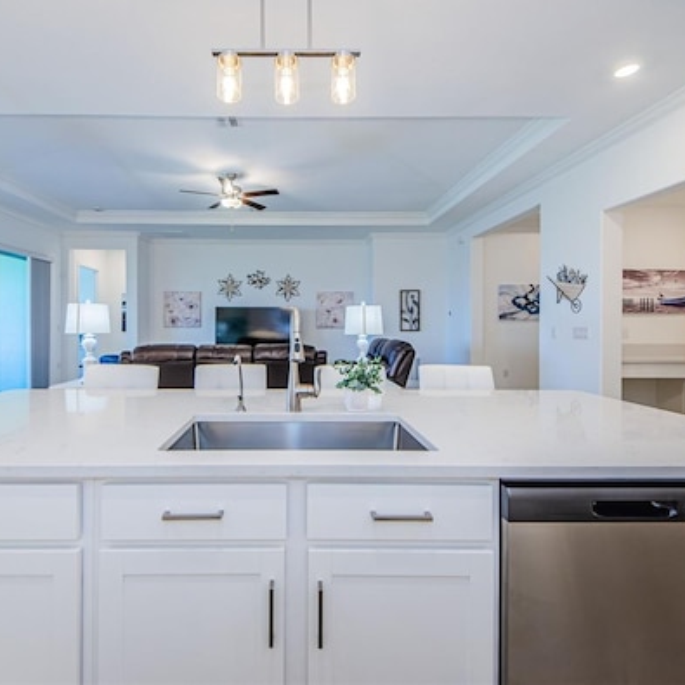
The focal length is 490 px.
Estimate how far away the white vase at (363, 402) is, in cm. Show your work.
Opposite edges: (344, 400), (382, 400)
Real size ≈ 14.7 cm
Apparent size = 382 - 344 = 38 px
Depth = focal length × real size / apparent size = 490 × 14.7 / 38 = 189.6 cm
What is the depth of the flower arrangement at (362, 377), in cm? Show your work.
Opposite edges: (334, 367), (385, 367)
Real size ≈ 19.4 cm
Apparent size = 385 - 334 = 51 px
Depth = focal length × real size / apparent size = 490 × 19.4 / 51 = 186.4 cm
